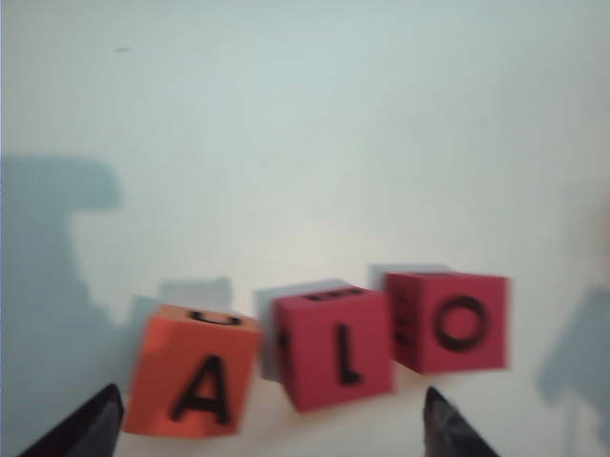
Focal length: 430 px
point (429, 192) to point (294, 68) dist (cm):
11.3
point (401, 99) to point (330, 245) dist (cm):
10.3
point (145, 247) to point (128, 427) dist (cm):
9.1
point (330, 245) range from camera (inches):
10.2
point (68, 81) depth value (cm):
23.0
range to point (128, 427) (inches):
7.3
